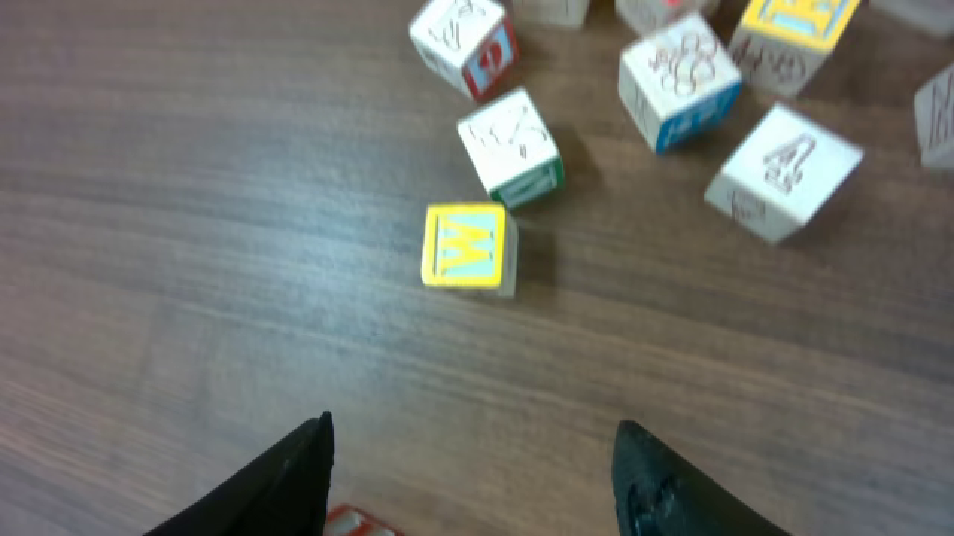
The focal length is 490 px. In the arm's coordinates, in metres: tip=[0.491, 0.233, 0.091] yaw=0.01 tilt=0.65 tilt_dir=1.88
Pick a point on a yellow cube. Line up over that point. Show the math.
Yellow cube: at (468, 259)
Where the gripper would land: (527, 402)
Gap right in the picture ~ -0.016 m
Gap up in the picture ~ 0.051 m
Picture right, in the arm's axes = (cos(yaw), sin(yaw)) = (cos(0.01), sin(0.01)) = (1.000, 0.010)
Picture up, in the arm's axes = (-sin(yaw), cos(yaw)) = (-0.010, 1.000)
Move = gap right * picture right + gap up * picture up = -0.016 * (1.000, 0.010) + 0.051 * (-0.010, 1.000) = (-0.017, 0.051) m
Goal = tip + move = (0.491, 0.233) + (-0.017, 0.051) = (0.474, 0.284) m
Length of the move = sqrt((-0.017)**2 + 0.051**2) = 0.054 m
Lined up to begin with (within 0.02 m)? 0.054 >= 0.02, so no
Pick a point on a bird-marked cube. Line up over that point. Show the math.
Bird-marked cube: at (793, 161)
Where the gripper would land: (527, 402)
Gap right in the picture ~ 0.090 m
Gap up in the picture ~ 0.079 m
Picture right, in the arm's axes = (cos(yaw), sin(yaw)) = (cos(0.01), sin(0.01)) = (1.000, 0.010)
Picture up, in the arm's axes = (-sin(yaw), cos(yaw)) = (-0.010, 1.000)
Move = gap right * picture right + gap up * picture up = 0.090 * (1.000, 0.010) + 0.079 * (-0.010, 1.000) = (0.089, 0.080) m
Goal = tip + move = (0.491, 0.233) + (0.089, 0.080) = (0.580, 0.313) m
Length of the move = sqrt(0.089**2 + 0.080**2) = 0.120 m
Lined up to begin with (within 0.02 m)? 0.120 >= 0.02, so no
